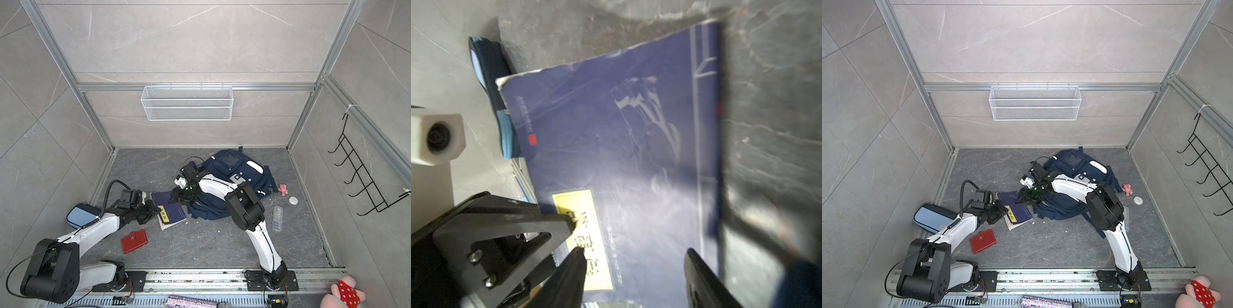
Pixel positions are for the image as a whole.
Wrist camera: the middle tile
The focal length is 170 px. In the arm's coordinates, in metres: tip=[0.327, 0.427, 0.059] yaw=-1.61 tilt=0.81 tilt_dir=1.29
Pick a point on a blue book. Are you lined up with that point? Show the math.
Blue book: pixel (638, 135)
Where the gripper would land if it went straight down: (665, 227)
Error right in the image ≈ -0.019 m
Error up in the image ≈ 0.055 m
Image right, in the arm's axes = (cos(yaw), sin(yaw)) = (cos(-1.61), sin(-1.61)) = (-0.039, -0.999)
Image up, in the arm's axes = (-sin(yaw), cos(yaw)) = (0.999, -0.039)
Move = error right · image right + error up · image up = -0.019 · (-0.039, -0.999) + 0.055 · (0.999, -0.039) = (0.056, 0.017) m
Target = tip + move = (0.327, 0.427) + (0.056, 0.017) = (0.383, 0.444) m
Length of the move = √(0.056² + 0.017²) = 0.059 m
Lined up (within 0.02 m)? 0.059 ≥ 0.02, so no
